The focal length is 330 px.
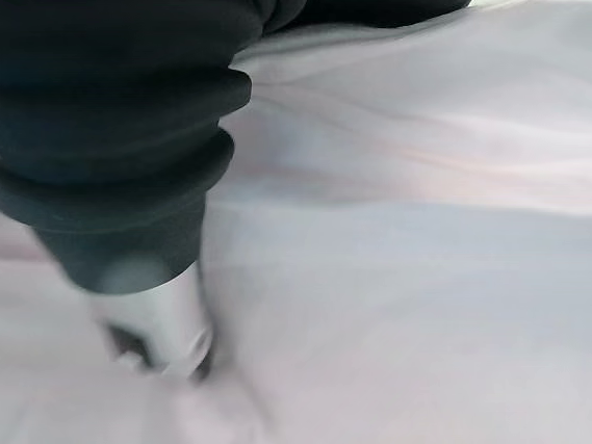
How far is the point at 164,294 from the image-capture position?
0.142 metres

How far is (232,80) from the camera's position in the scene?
0.078 meters

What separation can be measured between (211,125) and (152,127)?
1.8cm

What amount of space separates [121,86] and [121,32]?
1.2cm

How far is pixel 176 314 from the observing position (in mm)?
158

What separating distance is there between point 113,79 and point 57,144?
0.051ft

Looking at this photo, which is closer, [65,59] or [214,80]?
[65,59]

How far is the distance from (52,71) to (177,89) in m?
0.021

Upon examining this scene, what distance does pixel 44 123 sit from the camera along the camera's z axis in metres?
0.055

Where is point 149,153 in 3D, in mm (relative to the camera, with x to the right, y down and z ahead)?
(-31, -15, 69)

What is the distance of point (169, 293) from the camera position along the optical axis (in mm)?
143

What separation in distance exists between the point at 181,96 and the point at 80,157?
0.075 feet

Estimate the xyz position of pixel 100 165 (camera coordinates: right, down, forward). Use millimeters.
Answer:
(-40, -11, 65)

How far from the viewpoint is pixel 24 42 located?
4.7cm

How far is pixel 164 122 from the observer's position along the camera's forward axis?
0.066m

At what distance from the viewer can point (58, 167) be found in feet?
0.208

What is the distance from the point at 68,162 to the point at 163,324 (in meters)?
0.119

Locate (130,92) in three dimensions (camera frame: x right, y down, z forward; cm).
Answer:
(-3.0, -2.3, 5.9)

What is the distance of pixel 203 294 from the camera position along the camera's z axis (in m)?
0.187
